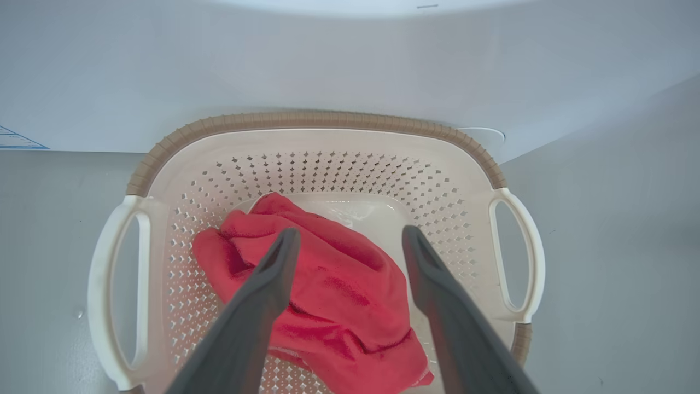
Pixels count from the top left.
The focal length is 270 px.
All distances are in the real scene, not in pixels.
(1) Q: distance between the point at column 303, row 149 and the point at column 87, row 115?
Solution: Approx. 0.165 metres.
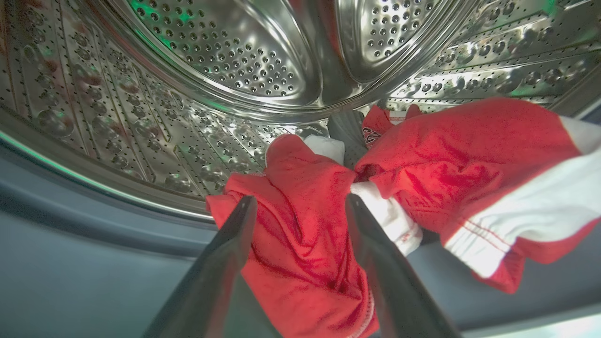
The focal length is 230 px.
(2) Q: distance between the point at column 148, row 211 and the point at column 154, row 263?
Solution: Approx. 0.037 metres.
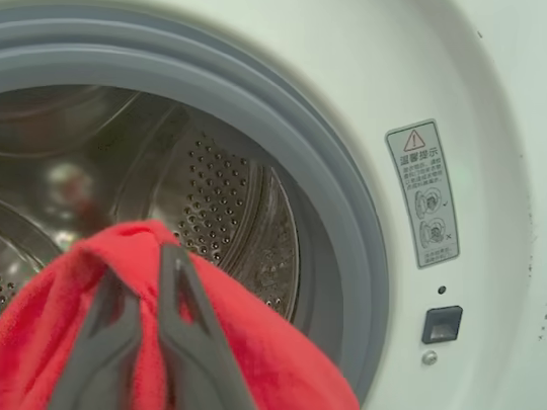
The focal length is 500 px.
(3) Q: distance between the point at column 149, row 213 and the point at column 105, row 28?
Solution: Approx. 0.382 metres.
